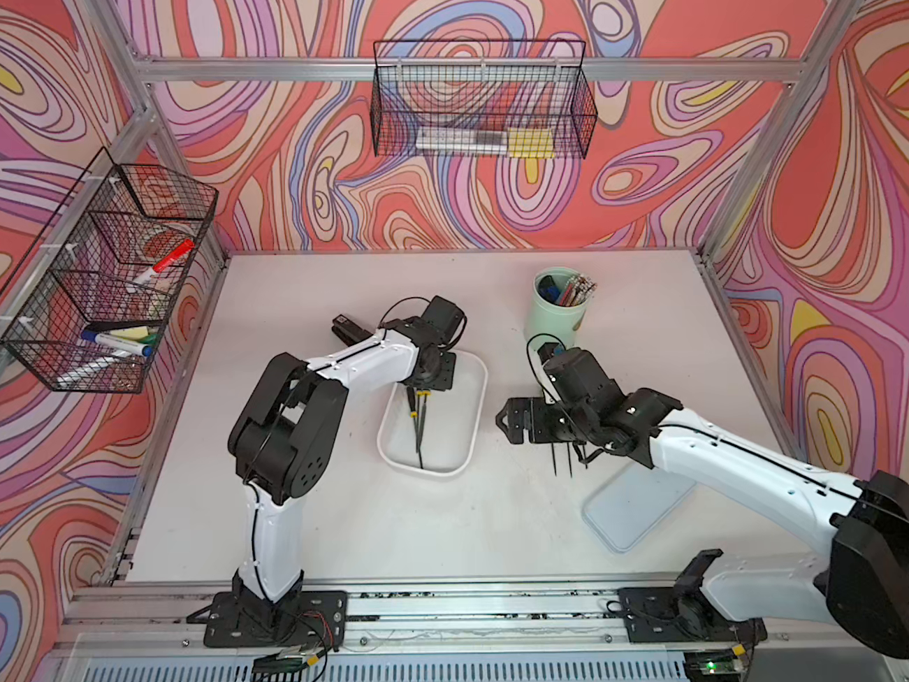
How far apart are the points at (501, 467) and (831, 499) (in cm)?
52.5
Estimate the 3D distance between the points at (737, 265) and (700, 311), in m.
0.147
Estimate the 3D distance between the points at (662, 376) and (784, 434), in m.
0.247
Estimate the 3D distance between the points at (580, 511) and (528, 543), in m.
0.104
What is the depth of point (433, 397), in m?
0.979
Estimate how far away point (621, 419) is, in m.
0.603
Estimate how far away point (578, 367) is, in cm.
64.1
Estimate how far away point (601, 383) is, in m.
0.645
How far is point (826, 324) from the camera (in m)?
0.886
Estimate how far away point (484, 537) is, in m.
0.825
